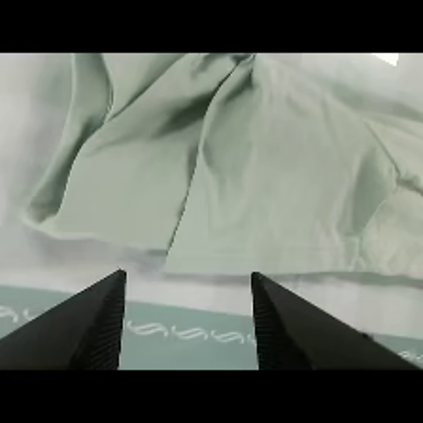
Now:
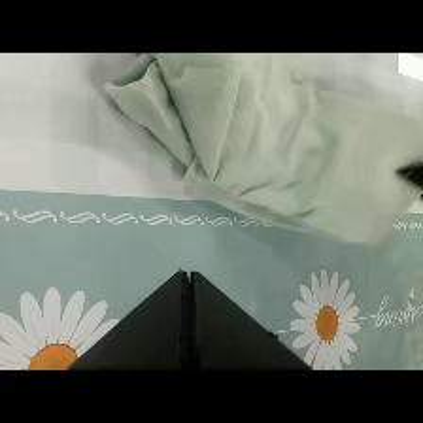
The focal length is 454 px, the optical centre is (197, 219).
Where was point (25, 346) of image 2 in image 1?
out of view
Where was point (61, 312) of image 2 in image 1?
out of view
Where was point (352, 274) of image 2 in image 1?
out of view
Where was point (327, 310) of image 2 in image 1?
out of view
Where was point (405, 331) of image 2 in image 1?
out of view
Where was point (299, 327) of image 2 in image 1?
out of view
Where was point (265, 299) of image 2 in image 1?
out of view
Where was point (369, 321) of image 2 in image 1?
out of view
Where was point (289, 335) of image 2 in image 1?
out of view
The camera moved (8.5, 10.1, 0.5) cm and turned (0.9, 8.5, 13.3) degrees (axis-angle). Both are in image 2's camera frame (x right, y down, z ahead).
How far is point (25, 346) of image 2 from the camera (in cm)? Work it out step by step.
Match in image 1: out of view, so can't triangulate
Estimated depth ~ 32.1 cm
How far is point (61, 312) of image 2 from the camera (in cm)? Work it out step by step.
Match in image 1: out of view, so can't triangulate
Estimated depth ~ 33.8 cm
